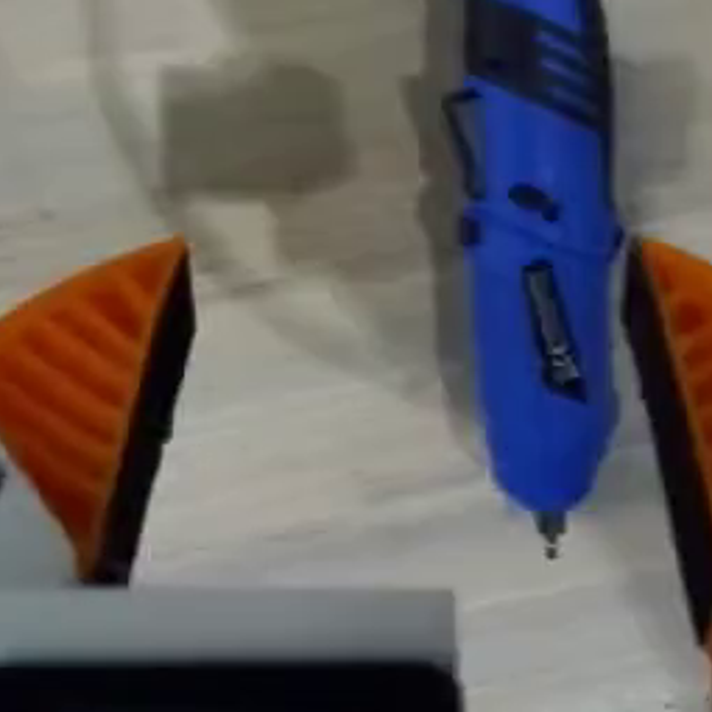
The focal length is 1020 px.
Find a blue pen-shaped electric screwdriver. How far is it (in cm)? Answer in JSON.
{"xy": [531, 110], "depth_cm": 31.1}
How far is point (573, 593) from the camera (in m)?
0.403
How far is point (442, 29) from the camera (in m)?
0.339
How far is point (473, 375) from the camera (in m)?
0.372
